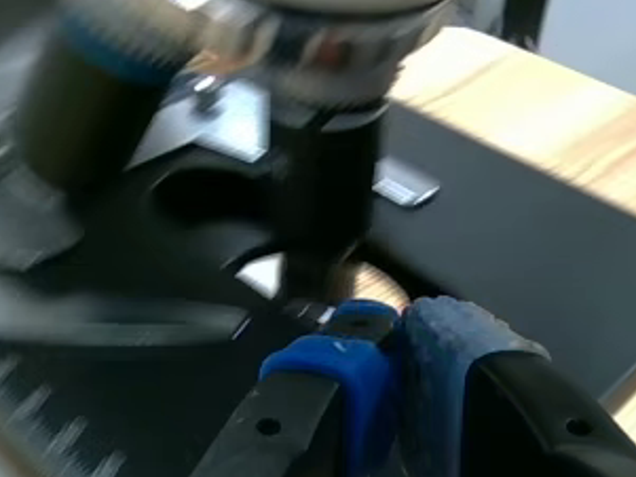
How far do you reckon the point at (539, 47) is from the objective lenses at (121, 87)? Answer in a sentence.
The point at (539, 47) and the objective lenses at (121, 87) are 183.8 centimeters apart.
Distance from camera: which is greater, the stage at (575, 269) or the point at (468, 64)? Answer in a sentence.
From the camera's viewpoint, the farther of the stage at (575, 269) and the point at (468, 64) is the point at (468, 64).
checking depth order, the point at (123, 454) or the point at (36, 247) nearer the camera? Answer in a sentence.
In this photo, of the point at (123, 454) and the point at (36, 247), the one closer to the camera is the point at (123, 454).
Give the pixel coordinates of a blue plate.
I don't see the blue plate anywhere in the frame.
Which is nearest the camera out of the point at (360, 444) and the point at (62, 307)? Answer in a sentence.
The nearer to the camera, of the point at (360, 444) and the point at (62, 307), is the point at (360, 444).
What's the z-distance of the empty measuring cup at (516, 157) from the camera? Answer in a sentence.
I can't see the empty measuring cup here.
